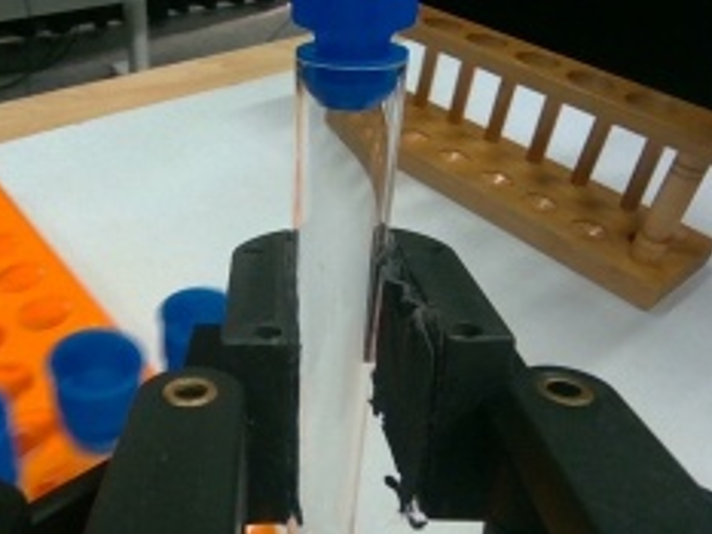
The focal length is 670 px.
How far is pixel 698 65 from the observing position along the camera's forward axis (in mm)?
960

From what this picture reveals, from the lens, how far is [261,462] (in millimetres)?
81

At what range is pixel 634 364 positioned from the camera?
30.3 cm

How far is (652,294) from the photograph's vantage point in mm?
329

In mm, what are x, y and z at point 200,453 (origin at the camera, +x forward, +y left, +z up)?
(62, 15, -18)

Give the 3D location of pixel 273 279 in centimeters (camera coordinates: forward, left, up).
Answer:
(8.9, 1.1, -0.2)

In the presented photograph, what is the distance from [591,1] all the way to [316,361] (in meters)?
1.127

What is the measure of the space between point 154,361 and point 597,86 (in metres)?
0.244

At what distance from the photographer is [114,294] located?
0.954 feet

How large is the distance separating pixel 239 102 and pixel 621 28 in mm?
785

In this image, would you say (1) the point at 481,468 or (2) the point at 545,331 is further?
(2) the point at 545,331

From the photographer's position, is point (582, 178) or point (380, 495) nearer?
point (380, 495)

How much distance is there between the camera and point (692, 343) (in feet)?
1.050

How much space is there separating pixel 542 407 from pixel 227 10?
2675 millimetres

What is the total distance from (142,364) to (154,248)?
0.220 metres

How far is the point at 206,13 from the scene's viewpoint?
245.3 cm

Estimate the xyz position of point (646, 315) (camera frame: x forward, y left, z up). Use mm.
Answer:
(332, -135, -23)

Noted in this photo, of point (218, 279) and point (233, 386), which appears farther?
point (218, 279)

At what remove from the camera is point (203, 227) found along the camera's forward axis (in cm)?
34.1

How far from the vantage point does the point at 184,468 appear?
6.0 cm

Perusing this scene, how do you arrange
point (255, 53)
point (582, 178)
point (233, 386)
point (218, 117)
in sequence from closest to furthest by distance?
point (233, 386), point (582, 178), point (218, 117), point (255, 53)

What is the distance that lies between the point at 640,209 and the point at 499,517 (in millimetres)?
338

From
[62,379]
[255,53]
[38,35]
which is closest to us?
[62,379]
